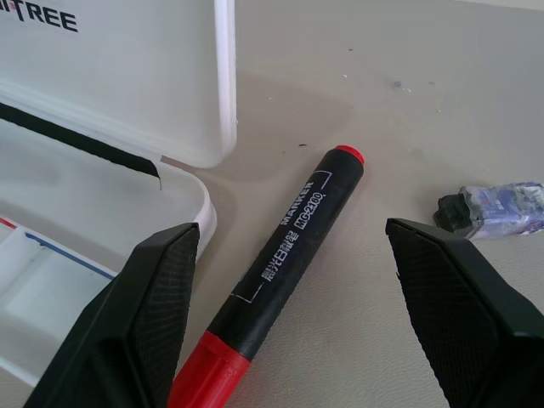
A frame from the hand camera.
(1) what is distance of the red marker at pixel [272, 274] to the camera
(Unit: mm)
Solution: 128 millimetres.
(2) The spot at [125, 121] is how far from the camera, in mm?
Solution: 155 millimetres.
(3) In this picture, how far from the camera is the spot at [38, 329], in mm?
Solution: 129 millimetres.
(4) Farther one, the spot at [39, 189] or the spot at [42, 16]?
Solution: The spot at [39, 189].
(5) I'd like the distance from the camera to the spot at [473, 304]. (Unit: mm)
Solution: 64 millimetres.
